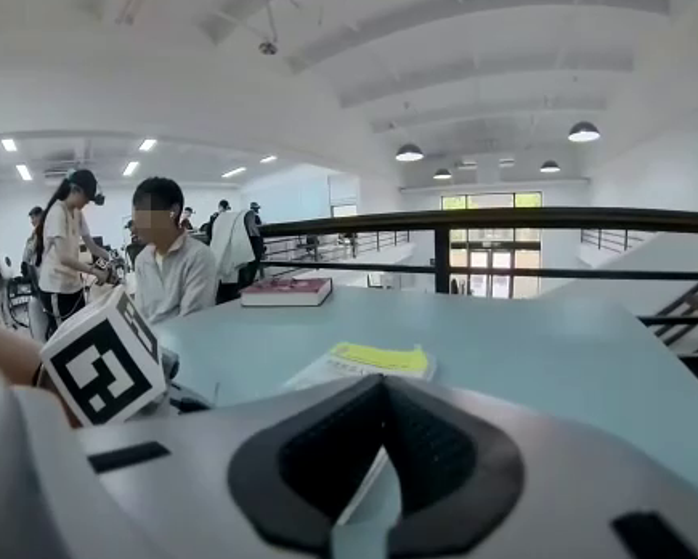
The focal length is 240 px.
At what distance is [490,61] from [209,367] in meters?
5.297

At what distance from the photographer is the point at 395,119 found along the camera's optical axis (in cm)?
503.4

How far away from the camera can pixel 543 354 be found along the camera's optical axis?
341 mm

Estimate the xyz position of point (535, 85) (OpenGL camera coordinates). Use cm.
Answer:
(345.4, 372.8, -298.4)

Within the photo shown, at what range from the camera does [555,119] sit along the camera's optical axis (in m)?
3.623

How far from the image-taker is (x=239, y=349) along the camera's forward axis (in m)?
0.524

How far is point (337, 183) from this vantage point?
19.774 ft

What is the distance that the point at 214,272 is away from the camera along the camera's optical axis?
3.588 feet

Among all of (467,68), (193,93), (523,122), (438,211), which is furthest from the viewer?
(523,122)

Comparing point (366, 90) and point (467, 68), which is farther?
point (366, 90)

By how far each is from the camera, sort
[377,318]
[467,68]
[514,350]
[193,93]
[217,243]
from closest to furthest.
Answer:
[514,350] < [377,318] < [217,243] < [193,93] < [467,68]

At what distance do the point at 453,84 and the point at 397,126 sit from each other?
69.14 inches

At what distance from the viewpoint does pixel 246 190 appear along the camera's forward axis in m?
6.671

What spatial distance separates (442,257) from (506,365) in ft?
2.046

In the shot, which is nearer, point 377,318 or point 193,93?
point 377,318

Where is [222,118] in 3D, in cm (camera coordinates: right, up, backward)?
(-195.6, 231.2, -304.1)

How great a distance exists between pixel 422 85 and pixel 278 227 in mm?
4445

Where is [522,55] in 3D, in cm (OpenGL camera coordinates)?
(275.2, 375.0, -243.9)

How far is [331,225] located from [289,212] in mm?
5626

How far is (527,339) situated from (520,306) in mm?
209

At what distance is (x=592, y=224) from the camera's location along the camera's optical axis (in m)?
0.561

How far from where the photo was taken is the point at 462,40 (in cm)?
251.0
